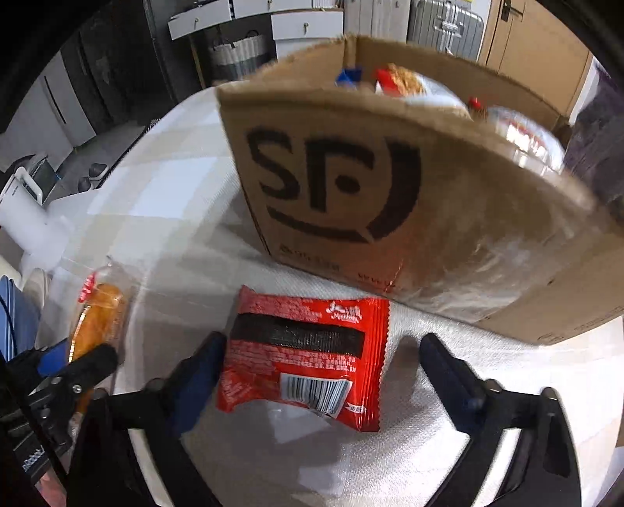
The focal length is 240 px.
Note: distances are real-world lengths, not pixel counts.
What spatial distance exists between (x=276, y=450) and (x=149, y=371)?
90 millimetres

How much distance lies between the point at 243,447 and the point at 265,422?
0.021 meters

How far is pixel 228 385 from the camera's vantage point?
0.314 feet

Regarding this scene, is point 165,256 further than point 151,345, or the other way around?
point 165,256

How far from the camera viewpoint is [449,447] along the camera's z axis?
94mm

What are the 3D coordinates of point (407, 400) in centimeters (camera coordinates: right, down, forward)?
(4.4, 6.9, 10.8)

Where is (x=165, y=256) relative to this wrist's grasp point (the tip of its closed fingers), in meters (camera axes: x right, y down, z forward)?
(-0.114, -0.047, 0.015)

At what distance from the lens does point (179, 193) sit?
0.171m

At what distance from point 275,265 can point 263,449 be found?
10.7 centimetres

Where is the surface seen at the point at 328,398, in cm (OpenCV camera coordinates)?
(0.2, 5.7, 9.5)

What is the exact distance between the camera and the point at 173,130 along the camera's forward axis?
0.706 ft

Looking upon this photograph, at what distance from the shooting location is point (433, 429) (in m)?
0.100

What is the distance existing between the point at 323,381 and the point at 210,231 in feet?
0.400

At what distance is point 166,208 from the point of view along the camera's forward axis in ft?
0.540

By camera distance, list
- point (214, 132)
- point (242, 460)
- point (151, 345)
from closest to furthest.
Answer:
point (242, 460)
point (151, 345)
point (214, 132)

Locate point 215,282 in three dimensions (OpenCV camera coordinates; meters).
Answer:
(-0.066, 0.007, 0.136)

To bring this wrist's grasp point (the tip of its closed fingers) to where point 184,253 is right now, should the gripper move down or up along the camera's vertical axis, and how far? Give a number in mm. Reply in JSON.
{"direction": "up", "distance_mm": 48}

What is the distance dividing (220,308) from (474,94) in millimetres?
241

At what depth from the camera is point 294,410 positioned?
4.22 inches

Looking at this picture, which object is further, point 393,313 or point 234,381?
point 393,313

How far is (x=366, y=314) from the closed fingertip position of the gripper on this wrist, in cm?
2.9

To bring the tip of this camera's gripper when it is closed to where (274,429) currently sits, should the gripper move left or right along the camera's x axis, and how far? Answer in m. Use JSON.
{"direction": "left", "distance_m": 0.027}

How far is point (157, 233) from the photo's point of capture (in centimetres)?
15.4

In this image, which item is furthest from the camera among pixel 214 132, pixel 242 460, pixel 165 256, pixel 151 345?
pixel 214 132

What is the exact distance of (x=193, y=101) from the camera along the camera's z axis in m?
0.253

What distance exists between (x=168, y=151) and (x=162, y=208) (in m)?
0.087

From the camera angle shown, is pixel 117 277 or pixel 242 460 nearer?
pixel 242 460
